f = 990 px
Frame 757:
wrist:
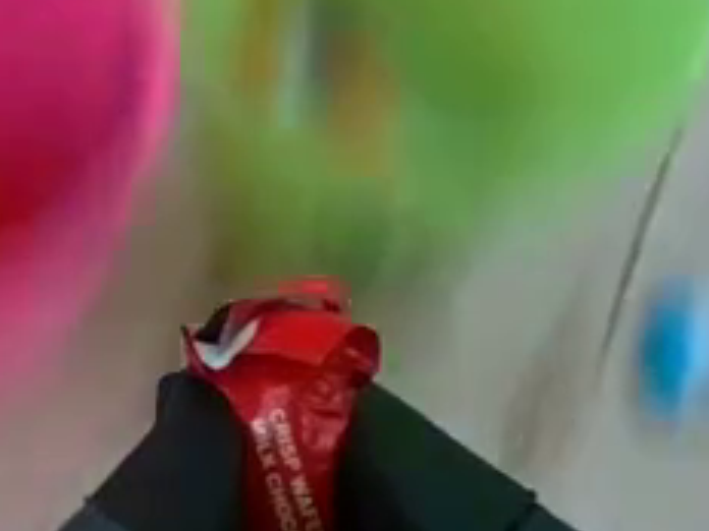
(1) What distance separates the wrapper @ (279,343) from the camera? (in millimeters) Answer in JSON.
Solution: {"result_mm": 99}
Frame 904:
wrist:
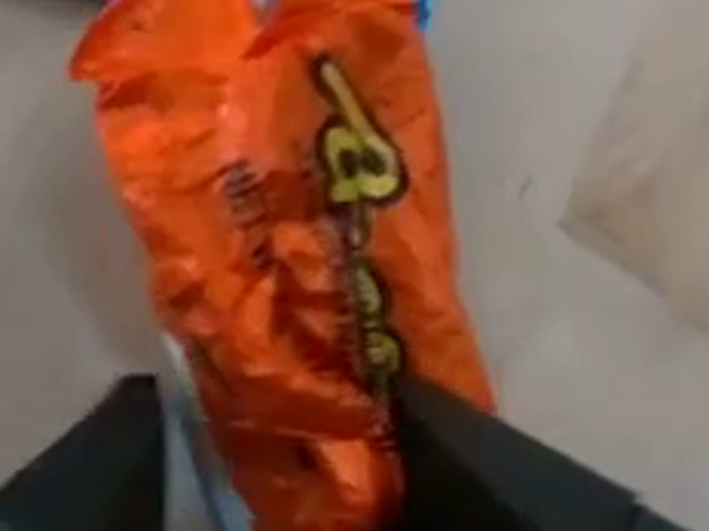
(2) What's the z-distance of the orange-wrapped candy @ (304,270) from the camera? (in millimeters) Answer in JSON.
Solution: {"result_mm": 95}
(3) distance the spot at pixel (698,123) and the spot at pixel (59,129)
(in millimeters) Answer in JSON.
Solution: {"result_mm": 88}
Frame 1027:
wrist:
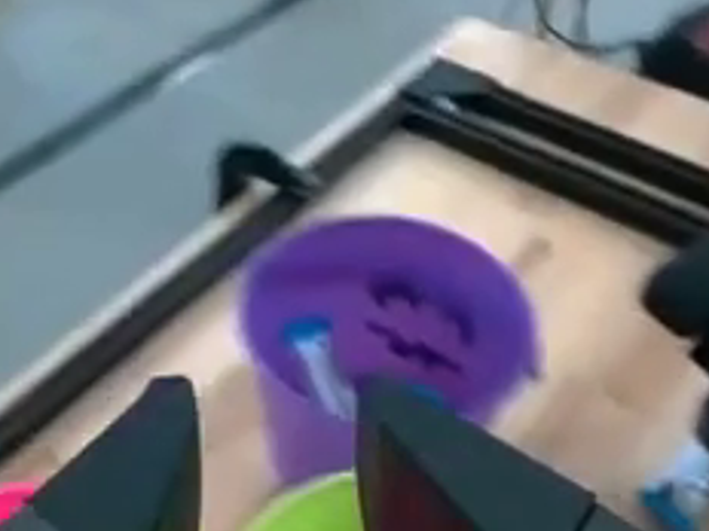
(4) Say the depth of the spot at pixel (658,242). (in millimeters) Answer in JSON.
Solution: {"result_mm": 731}
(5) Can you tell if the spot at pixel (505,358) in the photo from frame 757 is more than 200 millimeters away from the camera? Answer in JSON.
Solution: {"result": true}
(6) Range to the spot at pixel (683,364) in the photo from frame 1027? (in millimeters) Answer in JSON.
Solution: {"result_mm": 650}
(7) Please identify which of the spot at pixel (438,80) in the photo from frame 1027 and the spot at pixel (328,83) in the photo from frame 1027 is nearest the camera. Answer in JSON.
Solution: {"result": "spot at pixel (438,80) in the photo from frame 1027"}
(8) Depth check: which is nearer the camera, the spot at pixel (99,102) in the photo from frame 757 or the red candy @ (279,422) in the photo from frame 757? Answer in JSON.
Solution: {"result": "red candy @ (279,422) in the photo from frame 757"}
